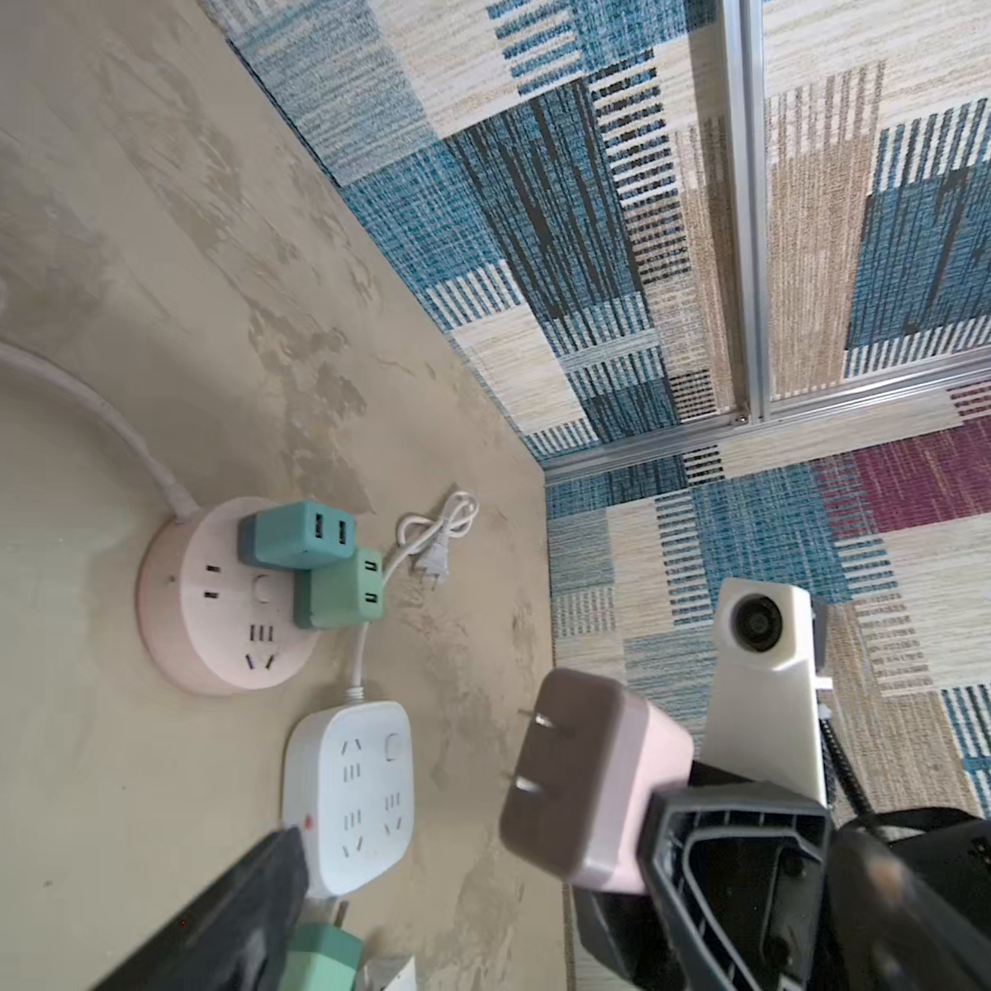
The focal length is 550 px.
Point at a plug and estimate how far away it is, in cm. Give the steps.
Location: (594, 785)
Edge pixels: (518, 759), (649, 800)
Size in the image = sqrt((649 - 518)**2 + (800 - 759)**2) = 137 px
Actual size ~ 3.3 cm
Depth = focal length * actual size / size in the image = 550 * 3.3 / 137 = 13.2 cm
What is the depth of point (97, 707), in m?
0.249
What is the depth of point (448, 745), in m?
0.516
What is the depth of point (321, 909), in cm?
34.4
